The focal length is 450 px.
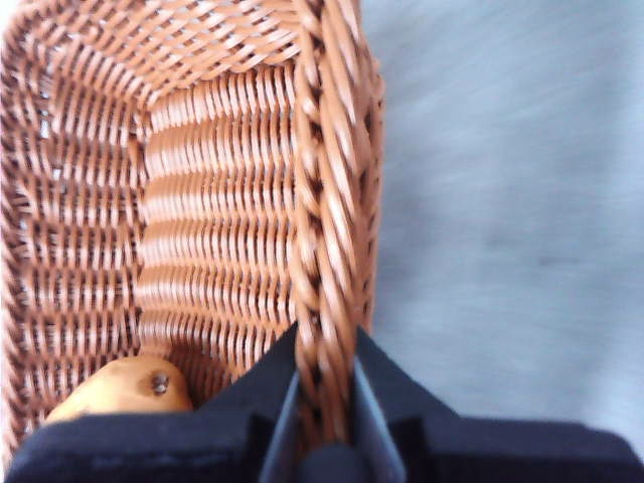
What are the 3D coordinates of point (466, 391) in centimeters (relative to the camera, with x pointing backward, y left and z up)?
(-20.3, -6.1, -6.8)

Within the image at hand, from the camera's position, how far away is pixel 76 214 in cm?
21.9

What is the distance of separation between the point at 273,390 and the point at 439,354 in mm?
141

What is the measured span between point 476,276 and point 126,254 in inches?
6.80

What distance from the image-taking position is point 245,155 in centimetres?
19.4

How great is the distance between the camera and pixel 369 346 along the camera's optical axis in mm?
109

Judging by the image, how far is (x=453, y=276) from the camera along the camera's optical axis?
215 mm

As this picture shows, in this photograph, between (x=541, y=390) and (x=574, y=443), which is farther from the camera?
(x=541, y=390)

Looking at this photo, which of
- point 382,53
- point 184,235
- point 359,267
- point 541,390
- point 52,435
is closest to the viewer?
point 52,435

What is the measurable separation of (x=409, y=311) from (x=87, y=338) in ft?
0.506

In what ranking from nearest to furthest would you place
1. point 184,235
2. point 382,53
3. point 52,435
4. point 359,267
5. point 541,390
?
point 52,435
point 359,267
point 541,390
point 184,235
point 382,53

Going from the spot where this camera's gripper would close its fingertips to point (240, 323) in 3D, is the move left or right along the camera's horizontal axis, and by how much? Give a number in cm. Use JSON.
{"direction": "left", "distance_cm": 3.7}

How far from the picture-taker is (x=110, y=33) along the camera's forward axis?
0.196 m

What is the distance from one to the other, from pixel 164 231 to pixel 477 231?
0.150m

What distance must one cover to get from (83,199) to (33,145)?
0.102ft

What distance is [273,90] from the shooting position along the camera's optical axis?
0.188 metres

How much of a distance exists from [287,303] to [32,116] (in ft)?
0.479

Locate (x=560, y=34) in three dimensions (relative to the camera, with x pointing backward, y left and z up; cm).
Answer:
(-21.1, -10.7, 9.5)

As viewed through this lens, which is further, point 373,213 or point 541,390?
point 541,390

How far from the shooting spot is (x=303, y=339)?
0.314 ft

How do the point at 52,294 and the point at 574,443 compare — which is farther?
the point at 52,294

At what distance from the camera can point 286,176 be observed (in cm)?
18.0

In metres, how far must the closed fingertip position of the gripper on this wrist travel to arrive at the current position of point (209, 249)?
0.097

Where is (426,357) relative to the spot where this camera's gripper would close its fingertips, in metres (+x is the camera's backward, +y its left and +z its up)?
(-0.091, -0.044, -0.026)

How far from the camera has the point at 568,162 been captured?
0.199 metres

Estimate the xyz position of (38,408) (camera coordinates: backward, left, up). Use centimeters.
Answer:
(-19.7, 12.6, -7.3)

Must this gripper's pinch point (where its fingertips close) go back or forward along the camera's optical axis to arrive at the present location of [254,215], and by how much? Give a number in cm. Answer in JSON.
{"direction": "forward", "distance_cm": 6.4}
